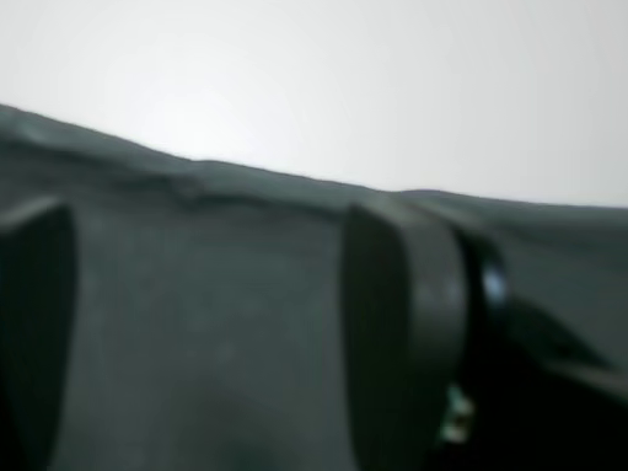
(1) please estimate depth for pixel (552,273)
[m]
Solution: 0.209
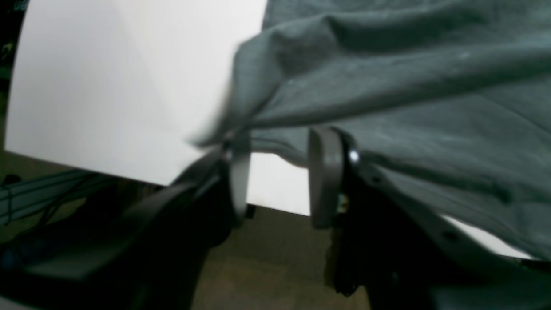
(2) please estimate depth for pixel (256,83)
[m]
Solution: 0.178
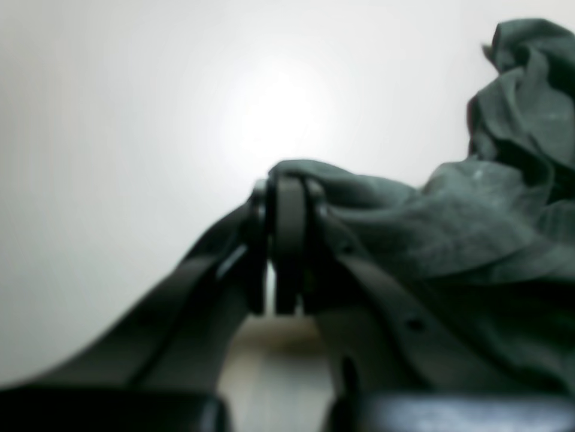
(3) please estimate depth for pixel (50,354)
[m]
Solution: 0.147
